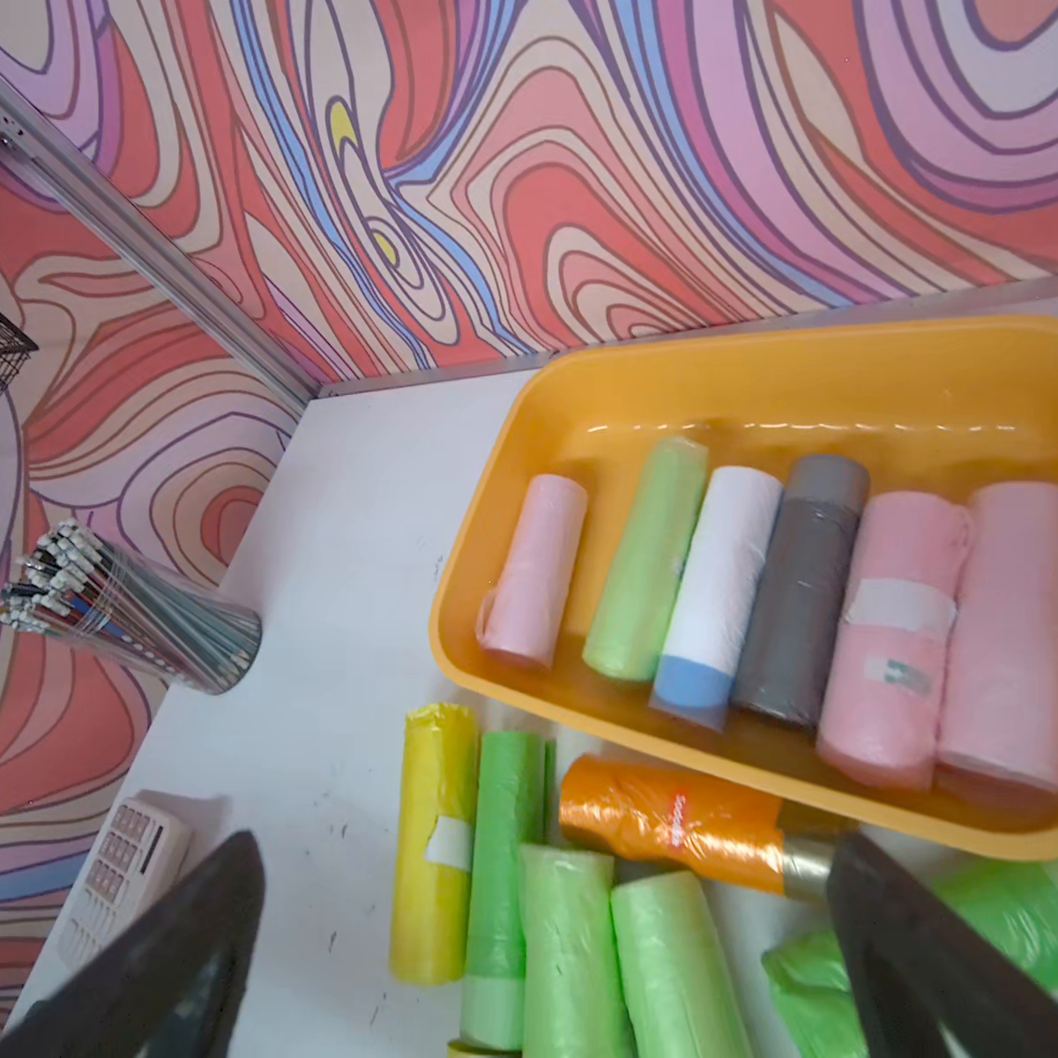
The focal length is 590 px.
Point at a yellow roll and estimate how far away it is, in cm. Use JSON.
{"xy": [440, 751], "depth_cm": 38.5}
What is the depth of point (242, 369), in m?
0.740
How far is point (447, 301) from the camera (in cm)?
61.1
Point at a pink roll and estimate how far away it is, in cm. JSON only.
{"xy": [916, 531], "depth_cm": 30.4}
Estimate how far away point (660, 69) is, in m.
0.391
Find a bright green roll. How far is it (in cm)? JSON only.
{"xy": [575, 1008], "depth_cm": 28.0}
